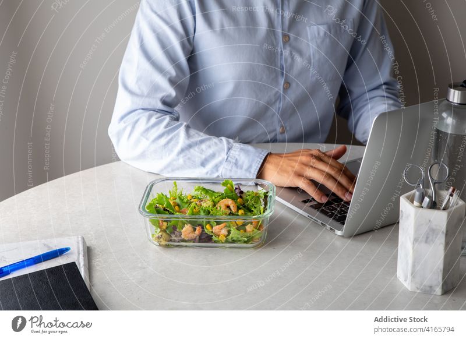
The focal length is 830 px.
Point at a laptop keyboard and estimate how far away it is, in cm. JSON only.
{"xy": [331, 208], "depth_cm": 140.7}
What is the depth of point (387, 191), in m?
1.322
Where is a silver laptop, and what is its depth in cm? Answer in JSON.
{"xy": [374, 173], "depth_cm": 128.2}
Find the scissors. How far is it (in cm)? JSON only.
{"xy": [431, 180], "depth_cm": 118.0}
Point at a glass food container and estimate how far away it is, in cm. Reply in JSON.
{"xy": [207, 223], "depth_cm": 128.2}
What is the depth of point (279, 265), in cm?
126.1
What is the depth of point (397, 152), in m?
1.282
